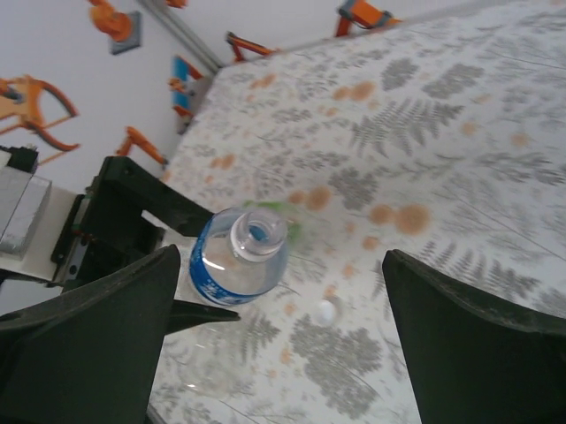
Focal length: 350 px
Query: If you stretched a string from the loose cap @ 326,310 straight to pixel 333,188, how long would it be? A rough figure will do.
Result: 174 mm
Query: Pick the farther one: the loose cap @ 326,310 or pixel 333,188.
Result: Pixel 333,188
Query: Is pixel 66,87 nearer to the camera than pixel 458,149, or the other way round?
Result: Pixel 458,149
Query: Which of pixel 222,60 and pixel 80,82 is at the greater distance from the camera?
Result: Pixel 222,60
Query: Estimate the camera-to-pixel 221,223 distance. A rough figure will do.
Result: 223 mm
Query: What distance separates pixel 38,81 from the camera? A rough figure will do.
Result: 698 mm
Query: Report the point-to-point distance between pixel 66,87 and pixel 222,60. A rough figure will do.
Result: 396 mm
